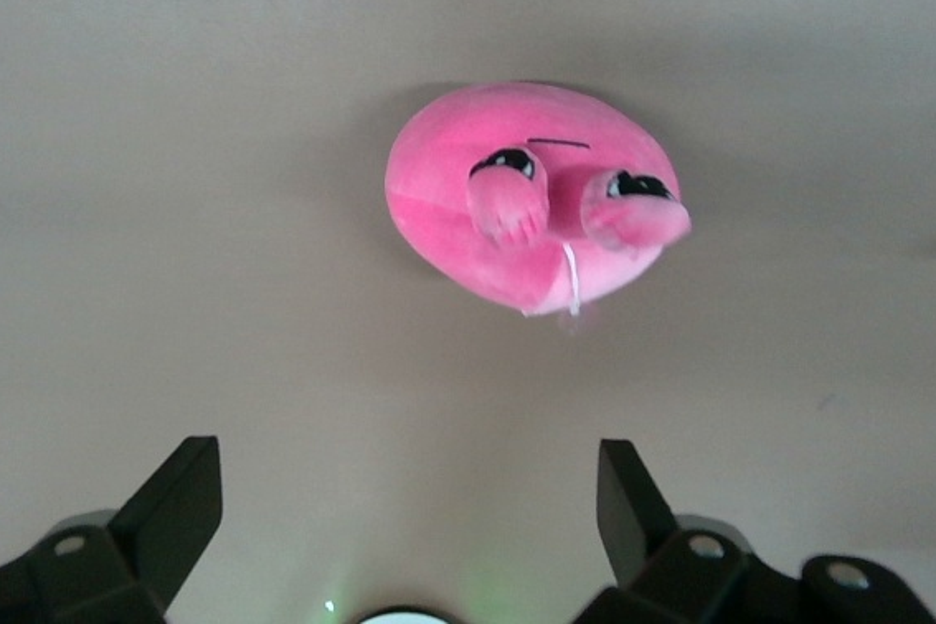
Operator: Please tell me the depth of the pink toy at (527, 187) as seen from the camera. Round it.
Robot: It's roughly 30 centimeters from the lens.
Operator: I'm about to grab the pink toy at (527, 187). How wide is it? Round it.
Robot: The pink toy at (527, 187): about 16 centimeters.
